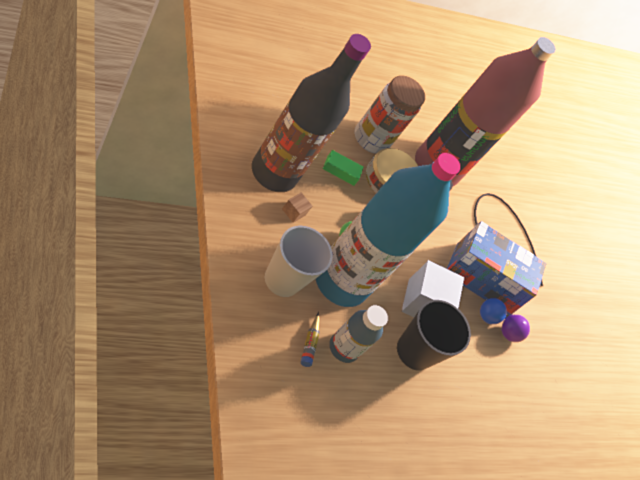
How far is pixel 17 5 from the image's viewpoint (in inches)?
95.06

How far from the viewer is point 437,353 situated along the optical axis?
1.313m

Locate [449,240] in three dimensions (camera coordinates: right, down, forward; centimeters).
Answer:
(20.5, 0.1, 153.4)

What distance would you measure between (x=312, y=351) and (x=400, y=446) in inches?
6.91

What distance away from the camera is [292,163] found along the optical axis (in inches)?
54.35

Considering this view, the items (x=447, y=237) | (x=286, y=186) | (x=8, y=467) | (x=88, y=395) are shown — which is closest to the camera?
(x=88, y=395)

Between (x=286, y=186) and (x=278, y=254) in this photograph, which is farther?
(x=286, y=186)

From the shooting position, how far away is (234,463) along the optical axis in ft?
3.952

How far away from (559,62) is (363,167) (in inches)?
23.23

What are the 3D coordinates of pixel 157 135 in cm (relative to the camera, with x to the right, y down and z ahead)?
(-34.6, -22.2, 206.1)

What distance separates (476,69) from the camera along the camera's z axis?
5.804 ft

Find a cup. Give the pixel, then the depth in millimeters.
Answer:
(439,333), 1393 millimeters

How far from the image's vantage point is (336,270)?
1340 millimetres

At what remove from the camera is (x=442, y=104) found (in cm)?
168.5

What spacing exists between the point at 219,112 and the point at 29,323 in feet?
1.469

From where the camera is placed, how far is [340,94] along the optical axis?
50.35 inches

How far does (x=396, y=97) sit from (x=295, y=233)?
28.7cm

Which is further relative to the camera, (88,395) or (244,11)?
(244,11)
